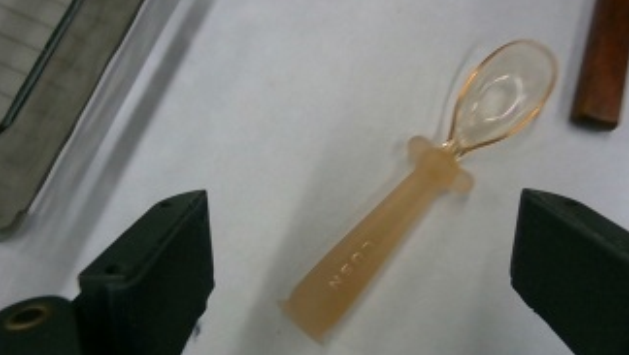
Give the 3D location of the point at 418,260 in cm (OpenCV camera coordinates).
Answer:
(3.8, 3.1, 15.2)

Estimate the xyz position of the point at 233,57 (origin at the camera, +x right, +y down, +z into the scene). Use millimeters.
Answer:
(-31, -47, 167)

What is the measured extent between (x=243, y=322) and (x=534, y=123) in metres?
0.133

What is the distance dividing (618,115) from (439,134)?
0.214 ft

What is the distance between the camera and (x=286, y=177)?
15.8 centimetres

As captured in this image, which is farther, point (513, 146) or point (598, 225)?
point (513, 146)

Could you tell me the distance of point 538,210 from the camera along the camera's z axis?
0.087m

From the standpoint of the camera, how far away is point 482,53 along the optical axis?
0.165m

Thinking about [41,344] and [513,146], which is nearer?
[41,344]

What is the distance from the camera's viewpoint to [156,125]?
16.2 cm

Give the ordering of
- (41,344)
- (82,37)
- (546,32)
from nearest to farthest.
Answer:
(41,344) → (82,37) → (546,32)

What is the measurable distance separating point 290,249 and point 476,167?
0.076m

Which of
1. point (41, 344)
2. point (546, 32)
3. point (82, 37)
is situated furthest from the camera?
point (546, 32)

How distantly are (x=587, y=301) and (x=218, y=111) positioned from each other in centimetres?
13.3

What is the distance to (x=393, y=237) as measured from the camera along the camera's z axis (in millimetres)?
149

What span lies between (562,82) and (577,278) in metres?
0.113

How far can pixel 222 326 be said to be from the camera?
5.88 inches

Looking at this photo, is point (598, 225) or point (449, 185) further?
point (449, 185)

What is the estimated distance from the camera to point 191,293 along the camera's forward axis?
0.084 m

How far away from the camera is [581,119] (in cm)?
15.6

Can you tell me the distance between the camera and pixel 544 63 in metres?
0.164

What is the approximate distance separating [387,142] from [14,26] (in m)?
0.121

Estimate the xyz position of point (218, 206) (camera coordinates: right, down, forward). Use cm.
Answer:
(-3.5, 1.1, 15.7)
